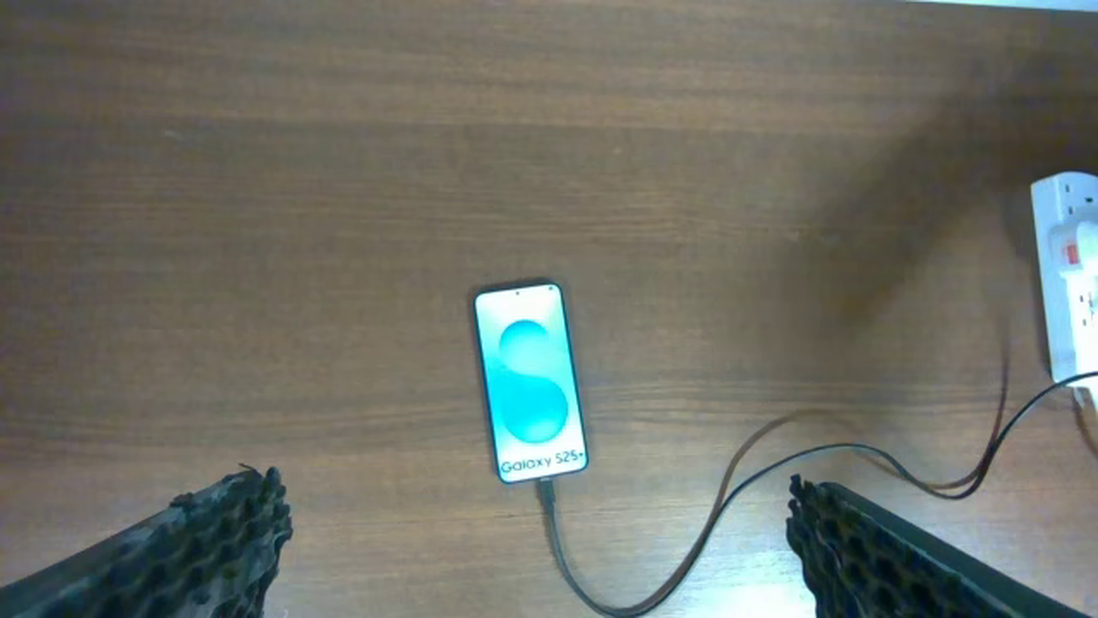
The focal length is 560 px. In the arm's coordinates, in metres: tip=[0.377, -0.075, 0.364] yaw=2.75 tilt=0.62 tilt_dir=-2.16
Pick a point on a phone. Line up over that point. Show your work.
Phone: pixel (536, 414)
Going straight down, the gripper lands at: (486, 417)
Offset right in the picture ≈ 0.040 m
Offset up in the picture ≈ 0.003 m
Picture right, in the arm's axes = (cos(yaw), sin(yaw)) = (cos(2.75), sin(2.75)) = (-0.924, 0.382)
Picture up, in the arm's axes = (-sin(yaw), cos(yaw)) = (-0.382, -0.924)
Move = offset right × picture right + offset up × picture up = 0.040 × (-0.924, 0.382) + 0.003 × (-0.382, -0.924) = (-0.038, 0.013) m
Goal = tip + move = (0.377, -0.075) + (-0.038, 0.013) = (0.339, -0.062) m
Distance to move = √((-0.038)² + 0.013²) = 0.040 m
Already lined up (within 0.02 m)? 0.040 ≥ 0.02, so no
